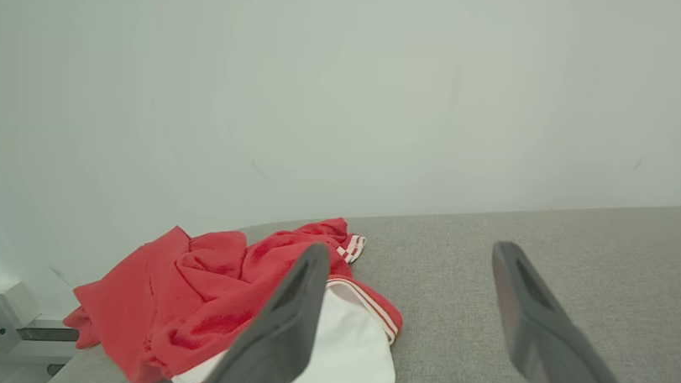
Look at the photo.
Has pixel (489, 162) got more than 90 centimetres of space between it and the camera?
no

Pixel (177, 350) vs pixel (31, 368), which is nearer the lens?
pixel (177, 350)

From the viewpoint of this shot, is pixel (396, 44) under 100 centimetres away?
yes

Estimate the distance that separates pixel (489, 162) and pixel (31, 368). Round it. Don't use digits.
ninety-five centimetres

What's the distance to pixel (541, 213) from the camera position? Round it. Don't use digits.
forty-four centimetres

what's the real distance pixel (68, 127) to pixel (494, 165)
Round it. Don't use digits.
sixty-nine centimetres

